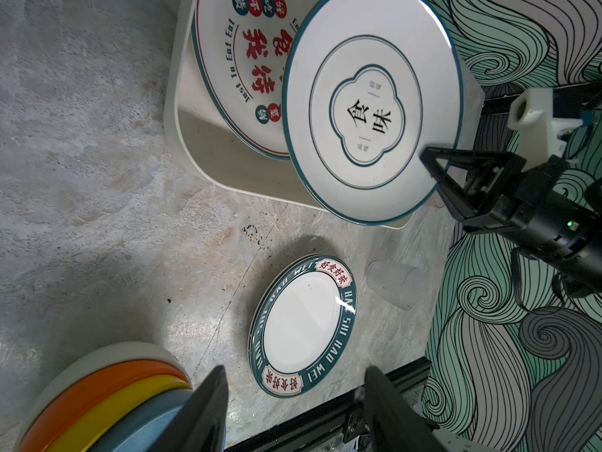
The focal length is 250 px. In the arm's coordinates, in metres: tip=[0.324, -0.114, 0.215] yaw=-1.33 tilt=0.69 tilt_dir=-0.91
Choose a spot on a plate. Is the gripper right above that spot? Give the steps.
Plate: pixel (372, 88)
Going straight down, the gripper lands at: (166, 251)
Error right in the picture: about 0.173 m
Error up in the picture: about 0.148 m
Picture right, in the arm's axes = (cos(yaw), sin(yaw)) = (cos(-1.33), sin(-1.33)) = (0.238, -0.971)
Picture up, in the arm's axes = (-sin(yaw), cos(yaw)) = (0.971, 0.238)
Move = error right * picture right + error up * picture up = 0.173 * (0.238, -0.971) + 0.148 * (0.971, 0.238) = (0.185, -0.133) m
Goal = tip + move = (0.324, -0.114) + (0.185, -0.133) = (0.509, -0.247) m
Length of the move = sqrt(0.185^2 + (-0.133)^2) = 0.228 m
Lined up (within 0.02 m)? 0.228 >= 0.02, so no
